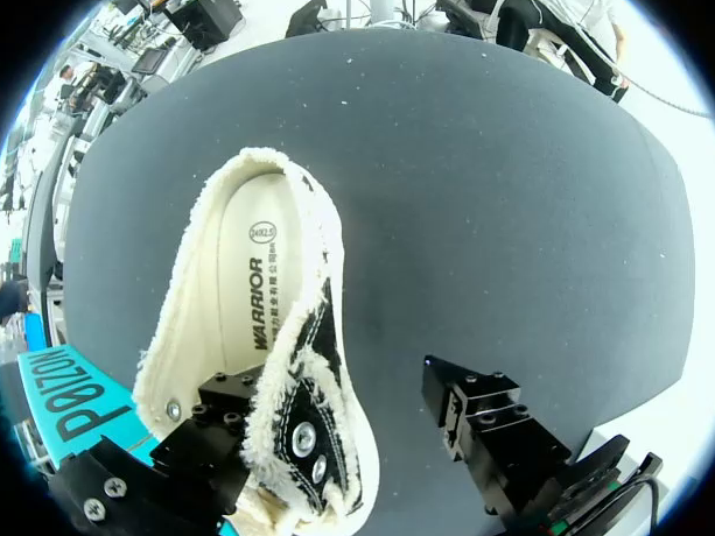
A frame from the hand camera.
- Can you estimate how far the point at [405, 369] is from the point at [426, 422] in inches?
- 1.8 in
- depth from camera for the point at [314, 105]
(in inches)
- 6.0 in
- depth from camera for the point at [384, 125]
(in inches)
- 5.7 in
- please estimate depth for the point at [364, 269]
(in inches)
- 5.6 in
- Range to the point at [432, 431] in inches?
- 5.4 in
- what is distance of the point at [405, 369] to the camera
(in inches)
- 5.5 in
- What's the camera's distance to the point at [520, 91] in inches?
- 5.4 in
